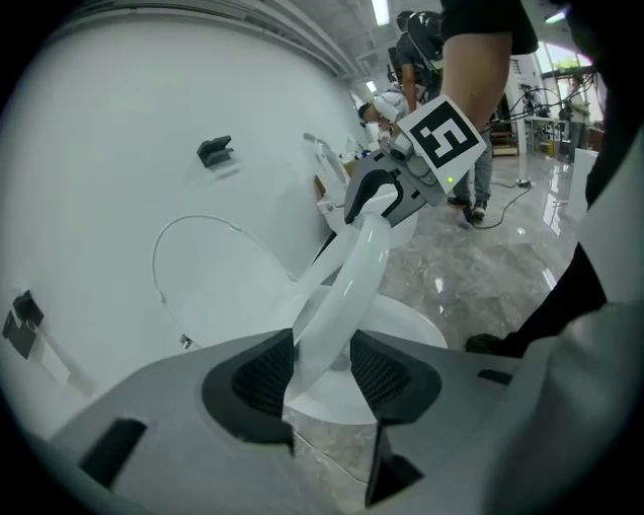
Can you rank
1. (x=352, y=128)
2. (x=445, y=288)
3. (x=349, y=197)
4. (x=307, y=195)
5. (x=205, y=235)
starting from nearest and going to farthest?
1. (x=349, y=197)
2. (x=205, y=235)
3. (x=445, y=288)
4. (x=307, y=195)
5. (x=352, y=128)

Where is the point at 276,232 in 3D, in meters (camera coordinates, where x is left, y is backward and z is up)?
(0.304, -1.001, 0.168)

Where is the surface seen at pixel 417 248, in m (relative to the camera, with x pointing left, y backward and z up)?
(-0.703, -1.017, 0.063)

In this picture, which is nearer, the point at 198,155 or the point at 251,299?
the point at 251,299

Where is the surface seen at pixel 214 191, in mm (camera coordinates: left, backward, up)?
(559, -660, 344)

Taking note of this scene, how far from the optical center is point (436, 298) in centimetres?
70.3

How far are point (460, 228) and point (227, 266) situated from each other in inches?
58.81

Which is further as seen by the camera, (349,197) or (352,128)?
(352,128)

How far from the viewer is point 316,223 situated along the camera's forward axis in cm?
136.2

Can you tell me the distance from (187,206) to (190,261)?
1.346 ft

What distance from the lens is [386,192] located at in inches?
36.48

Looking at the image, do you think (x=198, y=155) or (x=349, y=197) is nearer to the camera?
(x=349, y=197)

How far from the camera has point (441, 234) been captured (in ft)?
3.273

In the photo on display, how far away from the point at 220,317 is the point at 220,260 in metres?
0.173

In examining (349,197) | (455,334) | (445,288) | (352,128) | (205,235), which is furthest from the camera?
(352,128)

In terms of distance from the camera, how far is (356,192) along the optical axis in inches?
8.27

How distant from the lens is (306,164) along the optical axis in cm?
128.4

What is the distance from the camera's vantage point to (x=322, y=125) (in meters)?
1.580

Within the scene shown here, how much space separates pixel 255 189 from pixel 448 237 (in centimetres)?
138.8

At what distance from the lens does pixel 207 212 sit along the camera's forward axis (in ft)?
2.083

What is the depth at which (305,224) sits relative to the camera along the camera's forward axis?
124.0 centimetres

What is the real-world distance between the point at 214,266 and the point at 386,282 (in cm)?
92.7

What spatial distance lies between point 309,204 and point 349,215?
3.787ft
